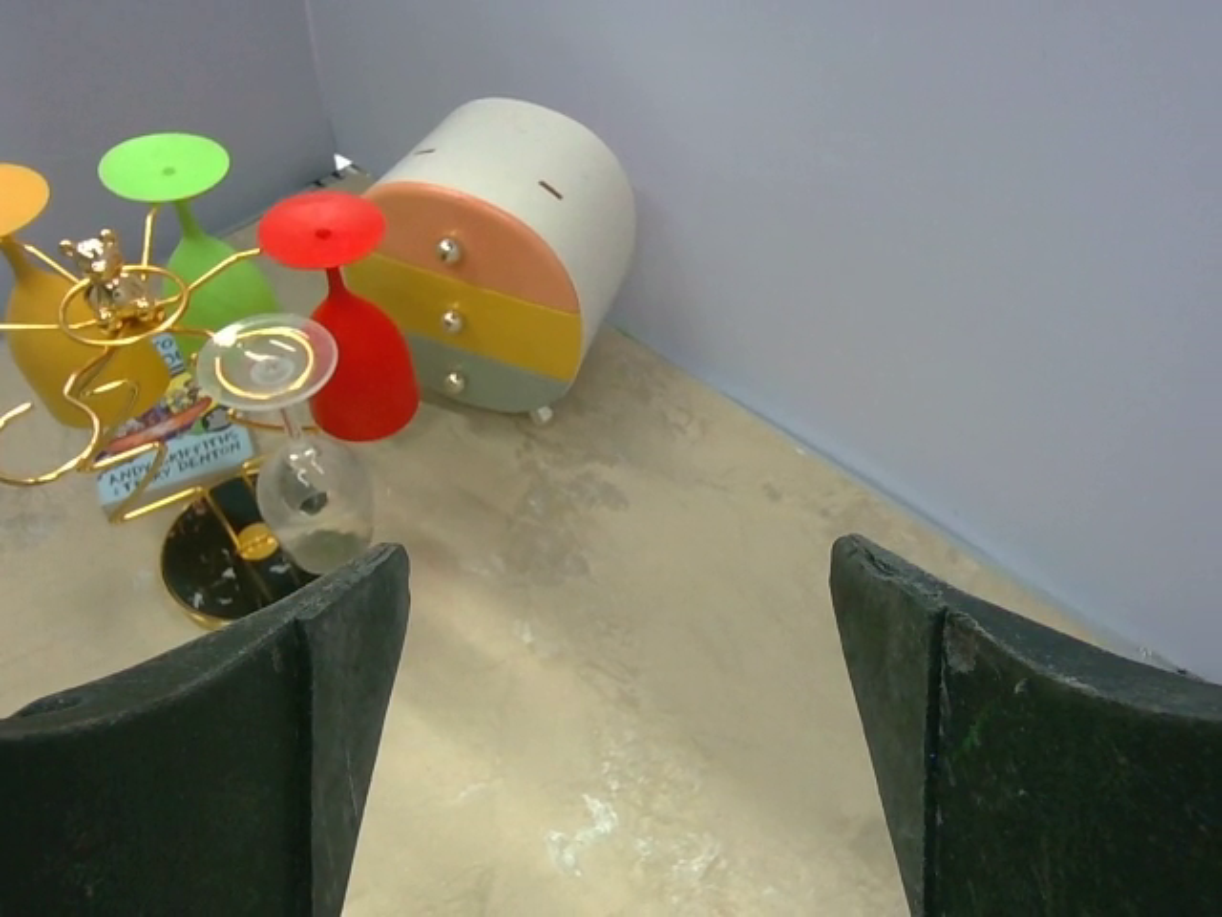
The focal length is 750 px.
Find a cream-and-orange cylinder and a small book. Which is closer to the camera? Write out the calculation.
Cream-and-orange cylinder: at (499, 266), depth ≈ 61.3 cm
Small book: at (210, 447), depth ≈ 69.1 cm
Comparison: 61.3 < 69.1
Closer to the camera: cream-and-orange cylinder
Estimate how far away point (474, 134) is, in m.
0.639
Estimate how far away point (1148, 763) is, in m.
0.060
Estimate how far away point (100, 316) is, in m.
0.408
